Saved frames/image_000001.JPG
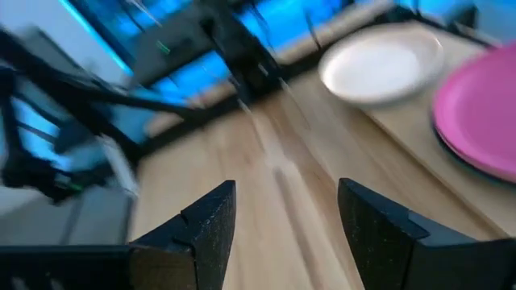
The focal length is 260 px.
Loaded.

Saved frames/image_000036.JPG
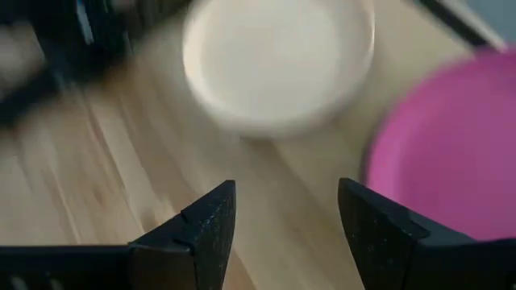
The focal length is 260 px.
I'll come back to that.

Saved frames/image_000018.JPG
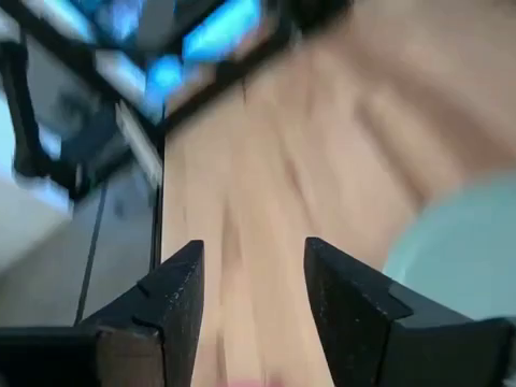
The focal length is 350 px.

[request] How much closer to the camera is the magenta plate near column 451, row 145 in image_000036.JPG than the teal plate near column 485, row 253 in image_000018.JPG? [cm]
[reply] 6.1 cm
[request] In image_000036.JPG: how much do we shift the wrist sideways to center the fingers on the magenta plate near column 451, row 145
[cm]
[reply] Right 13.1 cm
